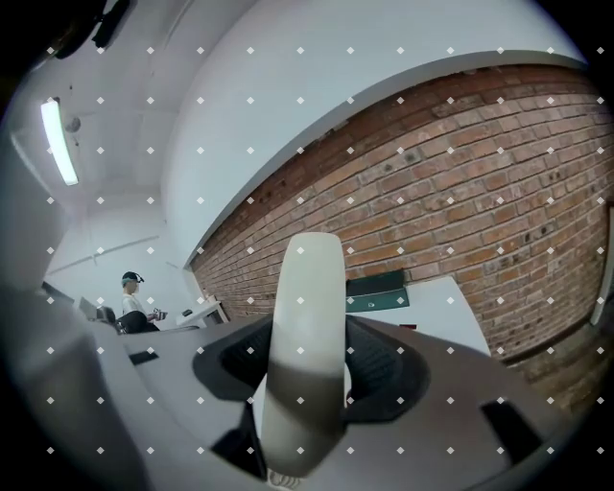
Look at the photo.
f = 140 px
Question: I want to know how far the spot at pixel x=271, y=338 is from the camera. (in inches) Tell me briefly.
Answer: 3.3 inches or so.

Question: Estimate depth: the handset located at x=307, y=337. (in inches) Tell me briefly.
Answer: Roughly 3.2 inches from the viewpoint.

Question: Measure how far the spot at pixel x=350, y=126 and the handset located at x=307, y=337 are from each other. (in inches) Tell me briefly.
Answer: ~26.3 inches

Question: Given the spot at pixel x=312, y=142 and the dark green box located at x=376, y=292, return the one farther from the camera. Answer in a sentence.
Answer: It would be the spot at pixel x=312, y=142.

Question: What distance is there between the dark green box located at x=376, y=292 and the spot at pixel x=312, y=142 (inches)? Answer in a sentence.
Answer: The distance is about 26.0 inches.

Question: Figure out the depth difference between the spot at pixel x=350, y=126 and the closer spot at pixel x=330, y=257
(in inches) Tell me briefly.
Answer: by 14.0 inches

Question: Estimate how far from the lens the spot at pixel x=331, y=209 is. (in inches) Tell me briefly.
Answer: Close to 23.8 inches.

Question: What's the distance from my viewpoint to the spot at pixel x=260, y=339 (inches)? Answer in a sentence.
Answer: That's 2.8 inches.

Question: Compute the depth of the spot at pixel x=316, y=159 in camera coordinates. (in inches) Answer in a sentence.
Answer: The camera is 22.8 inches from the spot at pixel x=316, y=159.

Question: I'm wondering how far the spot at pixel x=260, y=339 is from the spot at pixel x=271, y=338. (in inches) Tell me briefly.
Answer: 0.5 inches or so.

